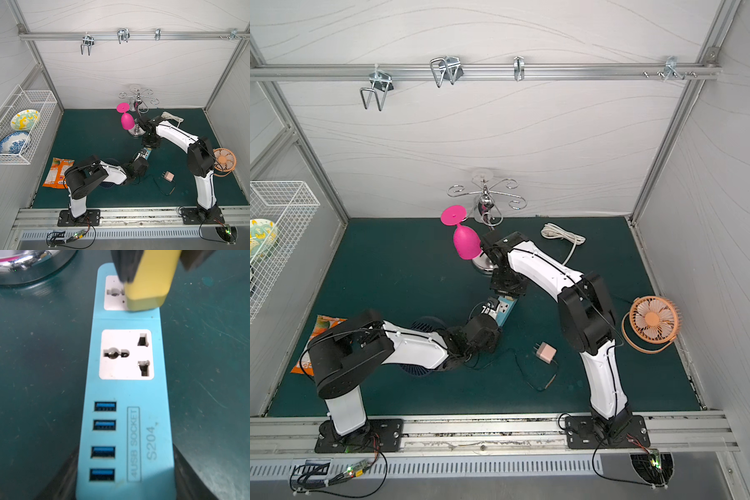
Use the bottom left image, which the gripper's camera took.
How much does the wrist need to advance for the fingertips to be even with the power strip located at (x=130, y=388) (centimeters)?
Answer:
0.6 centimeters
